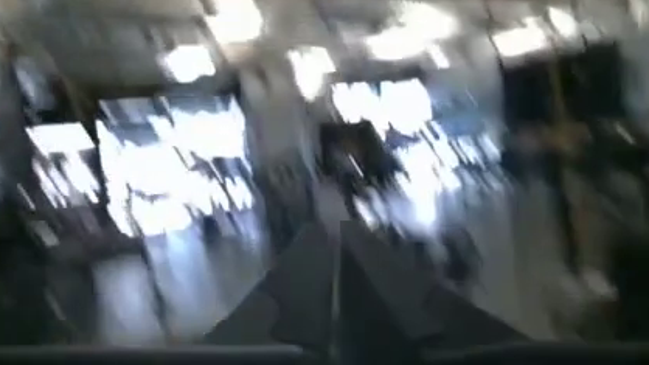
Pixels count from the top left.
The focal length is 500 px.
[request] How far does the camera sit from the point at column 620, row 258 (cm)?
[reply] Somewhere near 229 cm.
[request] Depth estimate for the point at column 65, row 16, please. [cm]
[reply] I'd estimate 374 cm.
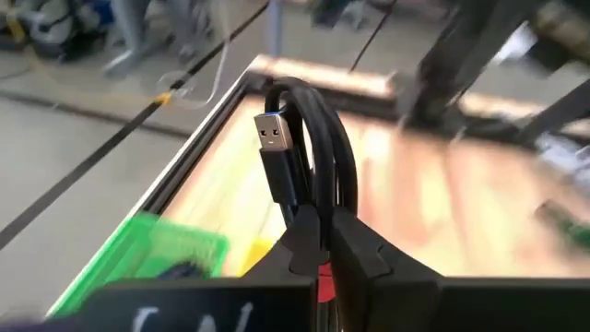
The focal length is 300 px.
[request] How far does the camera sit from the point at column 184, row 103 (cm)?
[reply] Somewhere near 206 cm.
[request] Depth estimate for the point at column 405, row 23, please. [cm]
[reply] I'd estimate 377 cm.
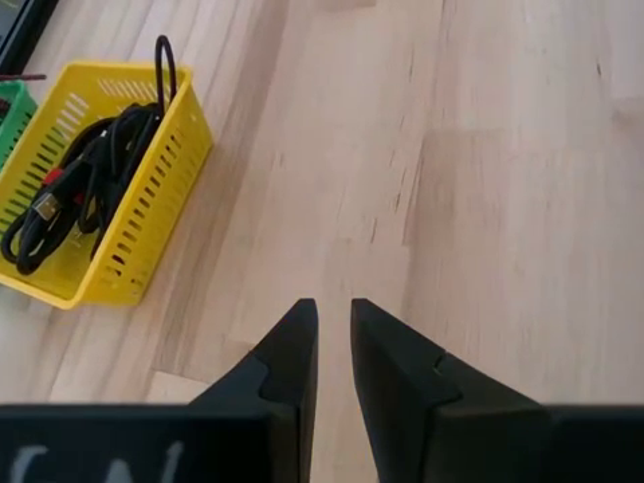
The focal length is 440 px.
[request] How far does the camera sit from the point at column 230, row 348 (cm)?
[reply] Somewhere near 24 cm.
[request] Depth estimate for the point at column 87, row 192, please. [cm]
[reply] I'd estimate 26 cm.
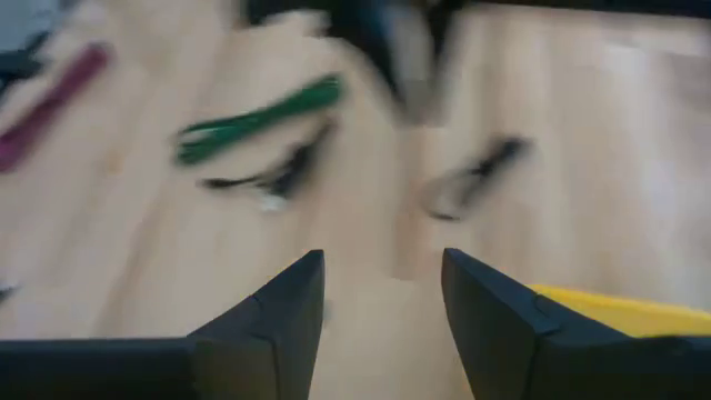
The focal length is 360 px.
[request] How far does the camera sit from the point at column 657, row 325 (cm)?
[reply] Somewhere near 21 cm.
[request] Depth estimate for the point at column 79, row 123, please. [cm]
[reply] I'd estimate 34 cm.
